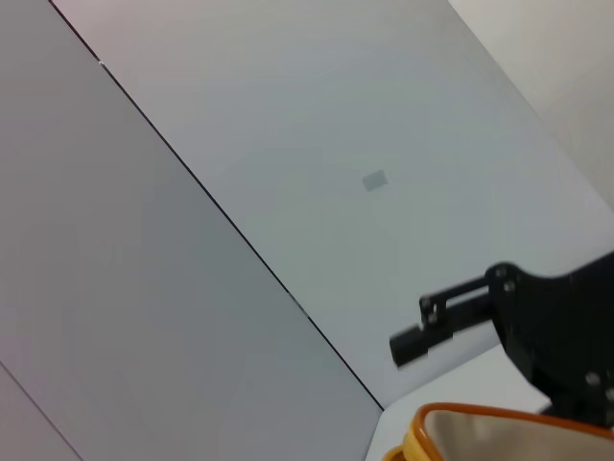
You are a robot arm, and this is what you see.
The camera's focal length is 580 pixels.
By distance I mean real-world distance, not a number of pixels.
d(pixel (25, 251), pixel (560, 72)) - 97.6 cm
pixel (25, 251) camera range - 55.4 cm
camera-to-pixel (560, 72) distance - 110.1 cm
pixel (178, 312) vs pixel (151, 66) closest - pixel (178, 312)
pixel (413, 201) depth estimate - 76.0 cm
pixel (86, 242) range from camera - 61.5 cm
